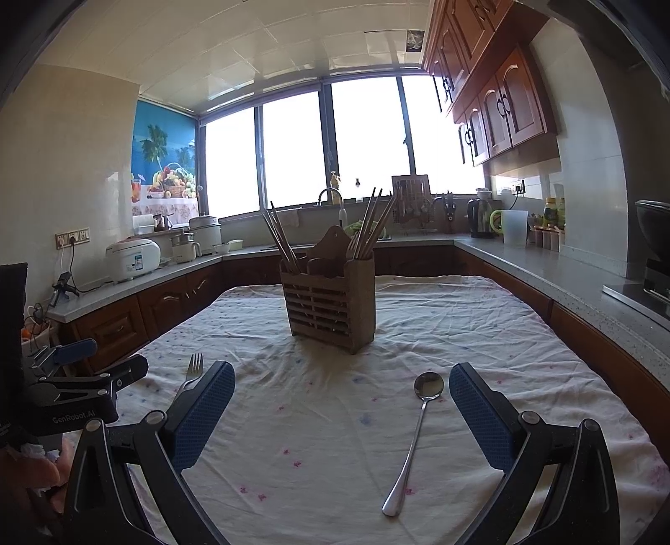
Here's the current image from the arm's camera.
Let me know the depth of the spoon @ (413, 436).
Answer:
Approximately 0.21 meters
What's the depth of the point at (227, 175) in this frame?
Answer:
Approximately 2.17 meters
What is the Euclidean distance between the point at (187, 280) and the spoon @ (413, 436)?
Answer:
Approximately 1.41 meters
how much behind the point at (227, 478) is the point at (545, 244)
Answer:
Approximately 0.67 meters
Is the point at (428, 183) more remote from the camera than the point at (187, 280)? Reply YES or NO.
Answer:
YES
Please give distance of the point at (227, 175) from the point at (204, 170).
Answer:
Approximately 0.29 meters
